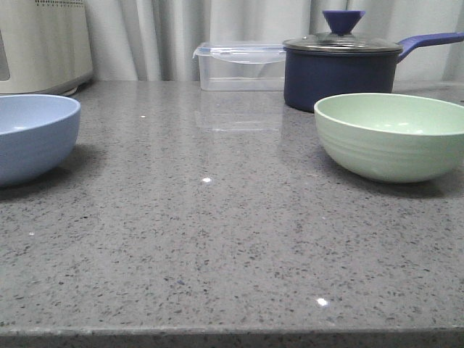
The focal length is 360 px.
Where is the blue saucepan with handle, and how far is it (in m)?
(331, 62), 0.473 m
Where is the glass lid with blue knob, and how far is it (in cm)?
(343, 22), 50.3 cm
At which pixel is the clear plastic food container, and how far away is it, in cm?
(247, 66), 81.5 cm
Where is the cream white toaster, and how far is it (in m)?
(47, 43), 0.522 m
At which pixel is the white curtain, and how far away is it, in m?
(133, 40), 0.789 m
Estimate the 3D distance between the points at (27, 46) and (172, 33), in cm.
33.8
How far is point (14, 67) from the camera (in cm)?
49.1
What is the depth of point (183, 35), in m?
0.738
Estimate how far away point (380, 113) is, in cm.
37.2
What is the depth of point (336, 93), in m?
0.485
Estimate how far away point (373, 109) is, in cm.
37.2
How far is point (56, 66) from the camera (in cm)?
54.8
